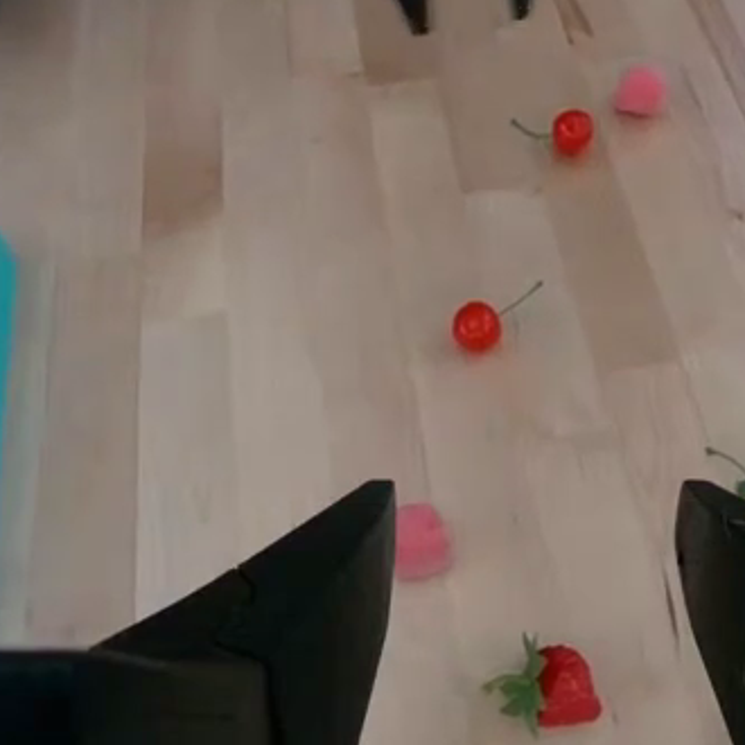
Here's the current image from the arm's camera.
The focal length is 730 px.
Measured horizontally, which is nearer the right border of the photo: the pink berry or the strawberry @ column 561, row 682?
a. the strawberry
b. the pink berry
a. the strawberry
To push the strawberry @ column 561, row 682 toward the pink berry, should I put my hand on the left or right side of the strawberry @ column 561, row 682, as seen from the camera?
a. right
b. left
a. right
